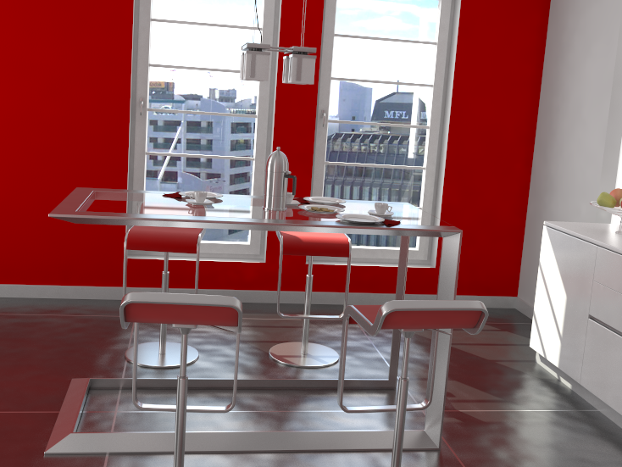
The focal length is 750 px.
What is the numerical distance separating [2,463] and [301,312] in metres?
2.65

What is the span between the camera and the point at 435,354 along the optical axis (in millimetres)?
3076

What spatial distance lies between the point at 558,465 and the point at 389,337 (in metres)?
1.74

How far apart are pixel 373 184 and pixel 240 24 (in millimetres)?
1524

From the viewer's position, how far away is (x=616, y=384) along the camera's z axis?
3.75m

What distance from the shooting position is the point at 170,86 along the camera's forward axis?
5264mm

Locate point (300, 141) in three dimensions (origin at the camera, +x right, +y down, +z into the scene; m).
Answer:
(-0.08, -0.66, 5.37)

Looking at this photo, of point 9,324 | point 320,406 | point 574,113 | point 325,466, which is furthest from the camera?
point 574,113

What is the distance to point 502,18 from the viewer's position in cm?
545

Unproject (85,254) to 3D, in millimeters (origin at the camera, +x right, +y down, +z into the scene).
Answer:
(-1584, 148, 5269)

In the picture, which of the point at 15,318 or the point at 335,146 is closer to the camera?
the point at 15,318

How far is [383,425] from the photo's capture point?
361 centimetres

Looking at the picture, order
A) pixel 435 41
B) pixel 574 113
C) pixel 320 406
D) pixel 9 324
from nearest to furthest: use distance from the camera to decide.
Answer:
1. pixel 320 406
2. pixel 9 324
3. pixel 574 113
4. pixel 435 41

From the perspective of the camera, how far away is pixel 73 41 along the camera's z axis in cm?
499

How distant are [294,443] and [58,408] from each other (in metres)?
1.13

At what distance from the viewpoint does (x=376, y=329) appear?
2.61 meters

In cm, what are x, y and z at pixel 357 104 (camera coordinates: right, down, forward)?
(34, -95, 551)

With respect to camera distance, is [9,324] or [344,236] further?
[9,324]

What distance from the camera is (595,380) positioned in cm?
394

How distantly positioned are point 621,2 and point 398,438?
3196mm

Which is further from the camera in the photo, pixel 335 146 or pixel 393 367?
pixel 335 146

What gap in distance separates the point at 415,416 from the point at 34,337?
7.51ft

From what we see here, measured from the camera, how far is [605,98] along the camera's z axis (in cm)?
475
